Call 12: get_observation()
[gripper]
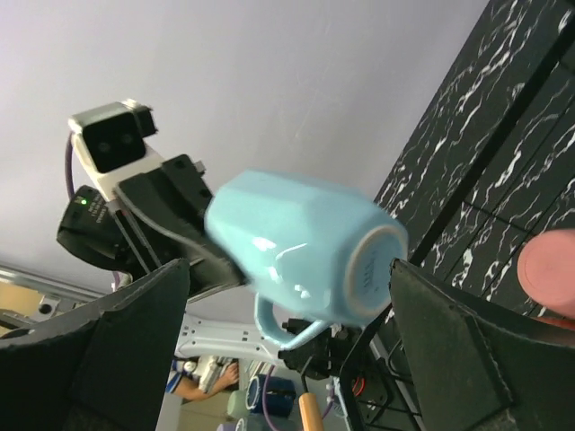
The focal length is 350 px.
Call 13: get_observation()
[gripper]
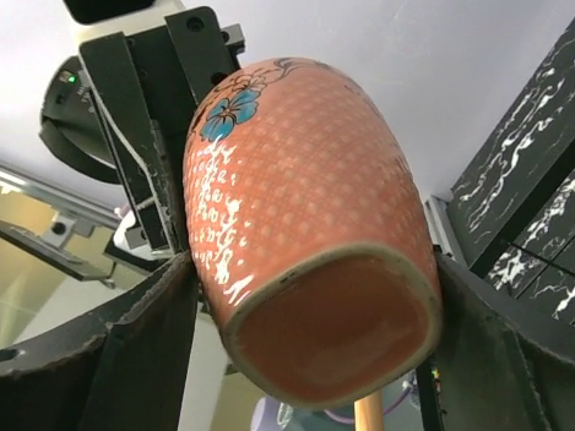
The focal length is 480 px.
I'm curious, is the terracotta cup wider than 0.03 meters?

Yes.

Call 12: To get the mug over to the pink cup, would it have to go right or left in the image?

right

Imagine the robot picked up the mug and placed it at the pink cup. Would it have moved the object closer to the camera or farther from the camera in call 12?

farther

